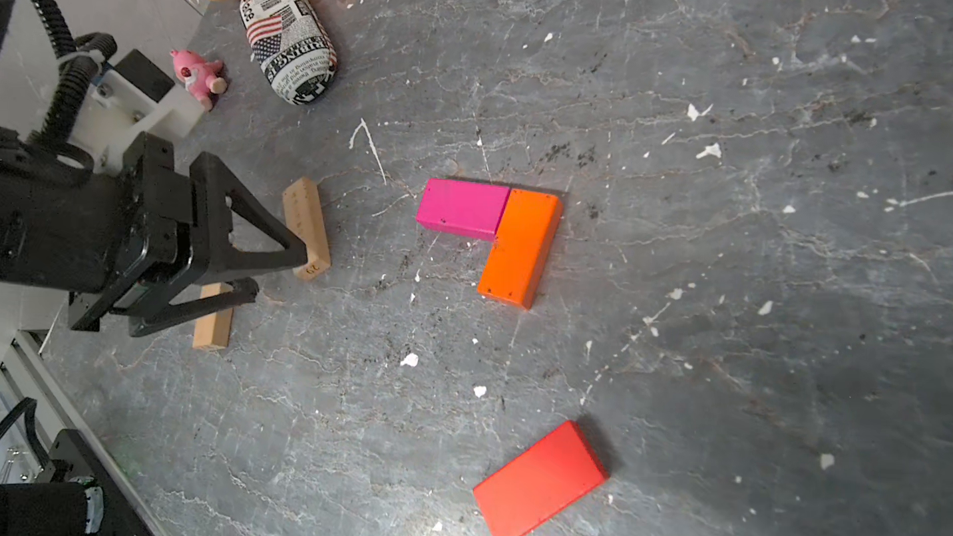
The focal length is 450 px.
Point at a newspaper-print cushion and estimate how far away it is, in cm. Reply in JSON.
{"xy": [289, 50], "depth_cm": 37.5}
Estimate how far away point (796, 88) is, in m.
0.218
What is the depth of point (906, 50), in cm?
20.1
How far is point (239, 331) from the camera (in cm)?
36.0
